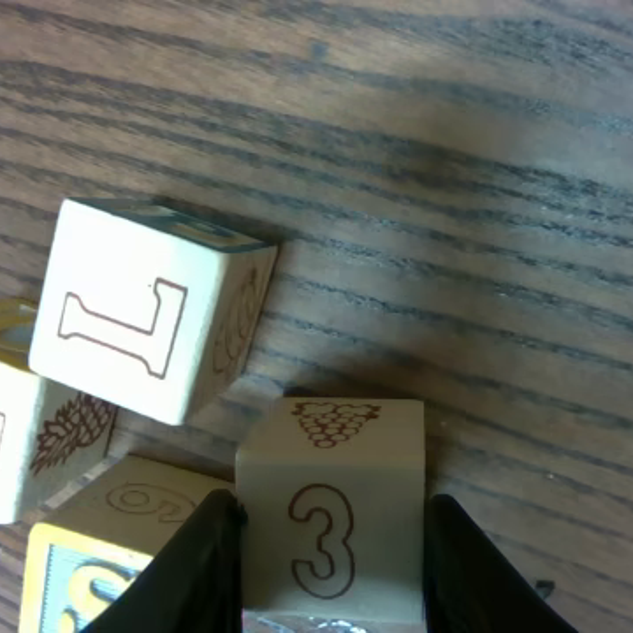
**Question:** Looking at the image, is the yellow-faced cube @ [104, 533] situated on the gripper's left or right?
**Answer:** Left.

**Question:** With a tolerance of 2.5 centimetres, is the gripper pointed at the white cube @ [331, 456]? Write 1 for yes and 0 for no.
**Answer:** 1

